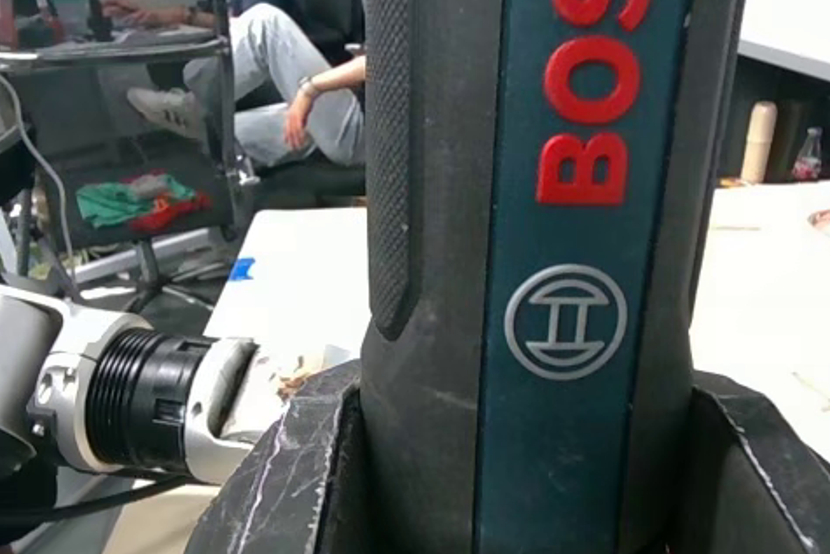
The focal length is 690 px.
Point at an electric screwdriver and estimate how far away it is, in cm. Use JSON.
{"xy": [547, 62], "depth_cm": 5.8}
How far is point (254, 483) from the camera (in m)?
0.066
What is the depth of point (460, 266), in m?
0.064
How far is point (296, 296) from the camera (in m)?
0.550
